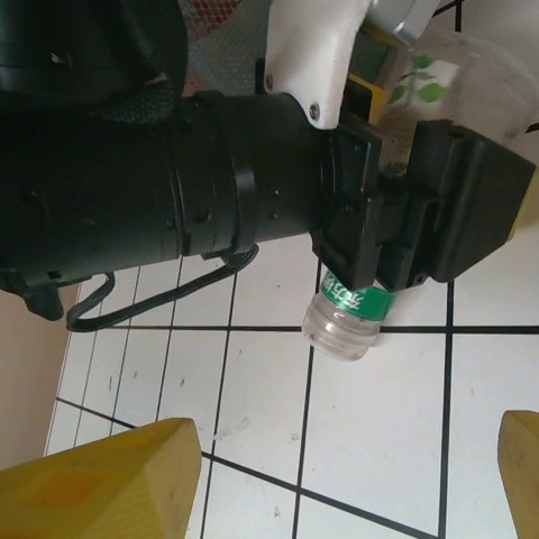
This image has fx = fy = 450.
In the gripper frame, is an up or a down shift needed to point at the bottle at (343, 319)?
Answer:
down
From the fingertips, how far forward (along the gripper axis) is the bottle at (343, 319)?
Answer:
4.9 inches
